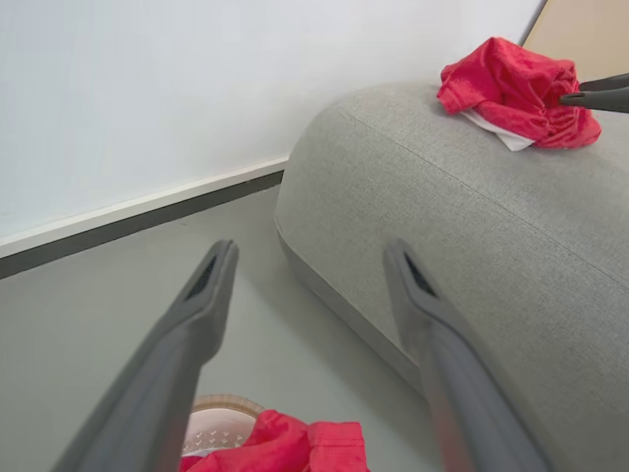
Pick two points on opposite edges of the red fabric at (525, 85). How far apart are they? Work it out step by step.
True size ~ 9.1 cm
Endpoints: (511, 131), (536, 54)
Size in the image = sqrt((536 - 511)**2 + (131 - 54)**2) = 81 px
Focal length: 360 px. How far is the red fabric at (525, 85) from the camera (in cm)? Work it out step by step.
Distance from the camera = focal length * true size / size in the image = 360 * 9.1 / 81 = 40.4 cm
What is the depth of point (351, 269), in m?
0.477
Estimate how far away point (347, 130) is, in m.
0.450
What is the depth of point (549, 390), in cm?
34.0
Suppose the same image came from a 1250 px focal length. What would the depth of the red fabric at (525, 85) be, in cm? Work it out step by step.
Distance from the camera = focal length * true size / size in the image = 1250 * 9.1 / 81 = 140.4 cm
